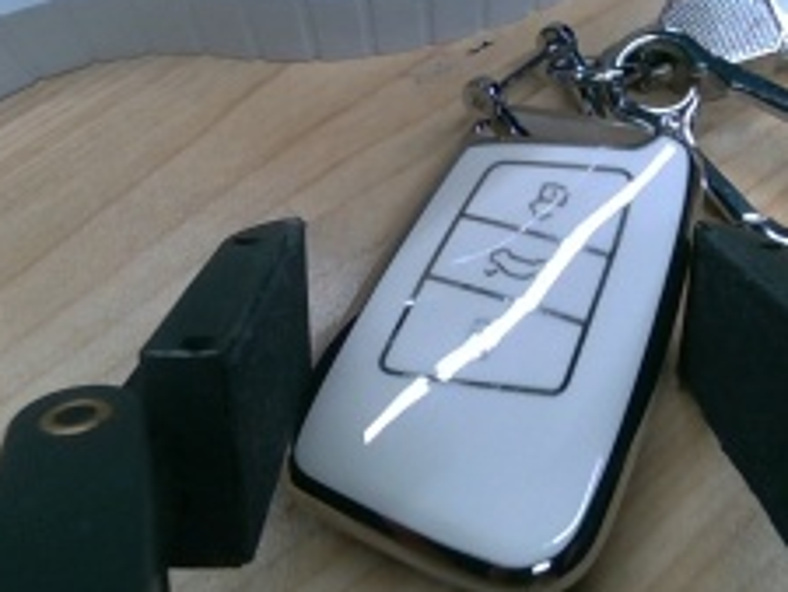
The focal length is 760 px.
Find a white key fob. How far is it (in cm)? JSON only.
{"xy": [492, 366], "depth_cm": 9.3}
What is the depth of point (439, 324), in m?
0.097
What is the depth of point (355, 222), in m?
0.121
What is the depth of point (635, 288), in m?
0.085
